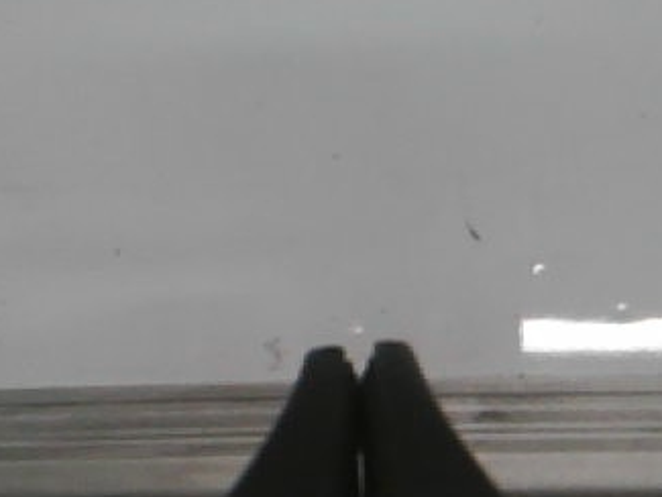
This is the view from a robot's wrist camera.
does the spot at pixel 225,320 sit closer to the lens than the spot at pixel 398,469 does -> No.
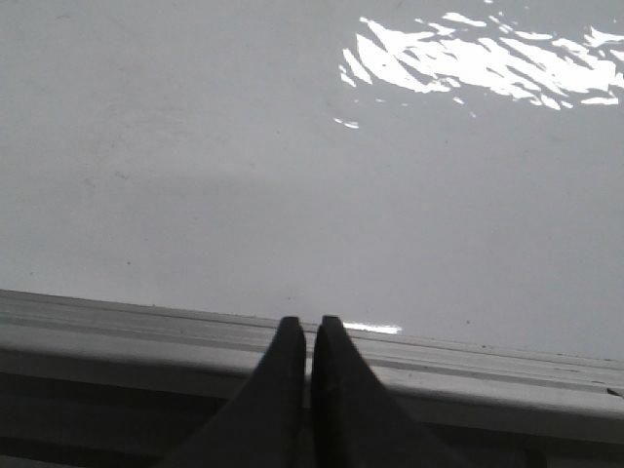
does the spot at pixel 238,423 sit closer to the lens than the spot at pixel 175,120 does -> Yes.
